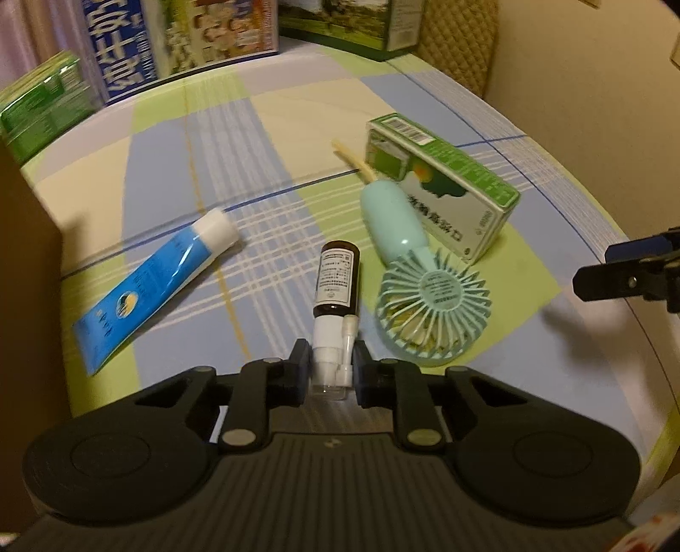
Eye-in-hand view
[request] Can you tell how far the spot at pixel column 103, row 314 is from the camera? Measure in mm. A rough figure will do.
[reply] 170 mm from the camera.
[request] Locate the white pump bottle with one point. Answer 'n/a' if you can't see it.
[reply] n/a
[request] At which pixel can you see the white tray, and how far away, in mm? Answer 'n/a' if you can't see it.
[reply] n/a
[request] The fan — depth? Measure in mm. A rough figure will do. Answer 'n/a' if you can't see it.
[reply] Maybe 157 mm.
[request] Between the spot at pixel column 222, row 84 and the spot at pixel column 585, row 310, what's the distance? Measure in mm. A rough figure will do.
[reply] Straight line: 467 mm.
